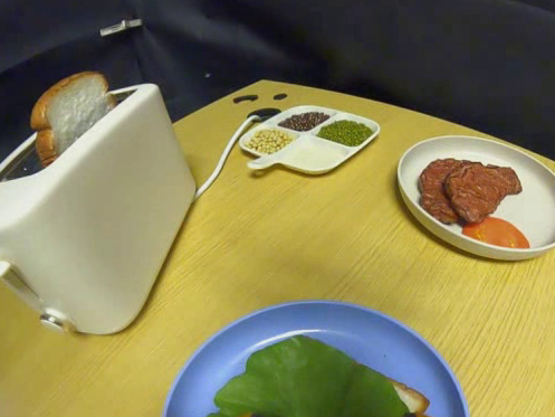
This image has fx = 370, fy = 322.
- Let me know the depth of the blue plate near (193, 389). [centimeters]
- Roughly 21.6 cm from the viewpoint.
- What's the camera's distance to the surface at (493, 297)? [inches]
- 10.4 in from the camera.
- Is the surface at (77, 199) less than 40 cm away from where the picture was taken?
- yes
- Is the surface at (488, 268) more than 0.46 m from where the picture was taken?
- no
